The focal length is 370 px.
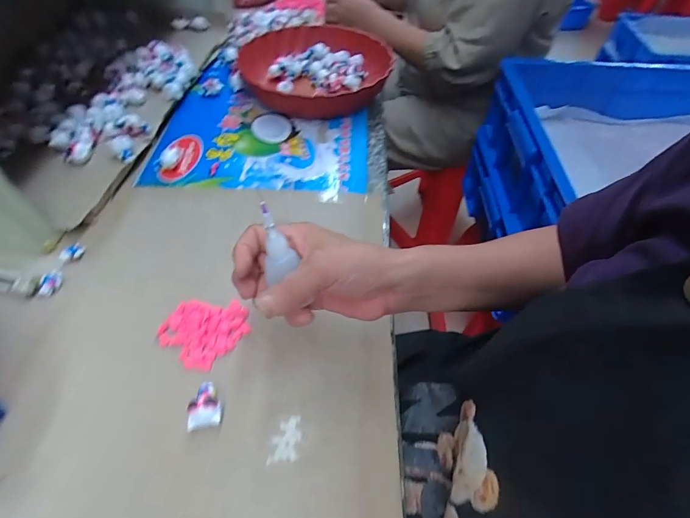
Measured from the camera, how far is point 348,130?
1.822 ft

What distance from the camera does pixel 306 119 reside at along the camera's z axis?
56.6 centimetres

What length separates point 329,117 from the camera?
1.859ft

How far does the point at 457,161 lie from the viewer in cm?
90.3

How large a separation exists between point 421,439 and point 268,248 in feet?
0.687

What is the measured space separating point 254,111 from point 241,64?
145 millimetres

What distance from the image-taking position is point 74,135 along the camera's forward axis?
48.2 centimetres

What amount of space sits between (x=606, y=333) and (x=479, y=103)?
703 mm

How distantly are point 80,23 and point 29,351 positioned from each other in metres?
0.657

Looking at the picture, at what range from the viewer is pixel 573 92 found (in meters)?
0.680

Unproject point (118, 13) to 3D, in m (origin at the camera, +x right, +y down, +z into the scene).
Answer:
(-0.429, -0.464, 0.702)

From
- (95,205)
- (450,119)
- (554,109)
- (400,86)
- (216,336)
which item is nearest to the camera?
(216,336)

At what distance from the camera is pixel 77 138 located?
0.473 meters

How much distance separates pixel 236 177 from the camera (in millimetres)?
485

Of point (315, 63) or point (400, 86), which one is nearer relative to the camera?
point (315, 63)

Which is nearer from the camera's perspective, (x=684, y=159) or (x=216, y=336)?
(x=684, y=159)

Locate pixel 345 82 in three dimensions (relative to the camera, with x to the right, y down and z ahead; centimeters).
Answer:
(0.0, -28.5, 60.0)

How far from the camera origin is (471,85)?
0.739 m

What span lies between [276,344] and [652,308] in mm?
281

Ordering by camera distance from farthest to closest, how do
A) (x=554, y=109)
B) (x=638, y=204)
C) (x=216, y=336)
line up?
1. (x=554, y=109)
2. (x=216, y=336)
3. (x=638, y=204)

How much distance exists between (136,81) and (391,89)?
0.587 metres

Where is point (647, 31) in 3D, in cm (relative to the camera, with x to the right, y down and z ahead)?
(140.4, -105.4, 172.2)

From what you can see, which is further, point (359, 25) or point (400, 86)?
point (400, 86)
